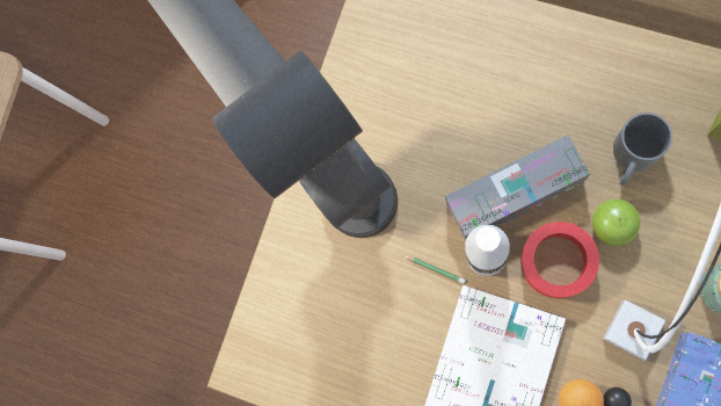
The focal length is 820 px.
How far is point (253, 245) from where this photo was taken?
6.954 ft

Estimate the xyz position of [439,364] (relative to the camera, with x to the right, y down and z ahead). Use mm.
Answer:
(118, 239, 1212)

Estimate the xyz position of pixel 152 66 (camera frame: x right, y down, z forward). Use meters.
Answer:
(-0.569, -0.373, 2.240)

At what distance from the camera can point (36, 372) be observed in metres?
2.150

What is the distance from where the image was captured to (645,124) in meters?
1.219

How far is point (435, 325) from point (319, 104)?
655mm

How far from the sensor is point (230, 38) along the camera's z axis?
0.729 meters

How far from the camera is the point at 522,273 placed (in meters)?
1.236

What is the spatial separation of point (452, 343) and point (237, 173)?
1.088 metres

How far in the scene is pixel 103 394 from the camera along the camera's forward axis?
211.4 centimetres

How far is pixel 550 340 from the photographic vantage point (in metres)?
1.195

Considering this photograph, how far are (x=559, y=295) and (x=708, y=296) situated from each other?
0.207 meters

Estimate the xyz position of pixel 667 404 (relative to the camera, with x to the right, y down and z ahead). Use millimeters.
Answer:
(424, 278, 1130)

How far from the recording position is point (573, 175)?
1176 mm

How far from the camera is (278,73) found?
0.679m
